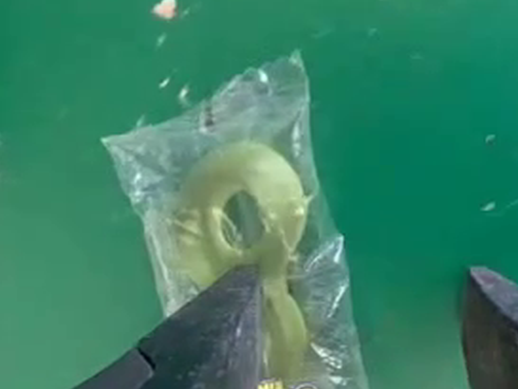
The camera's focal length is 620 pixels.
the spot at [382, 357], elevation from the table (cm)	0
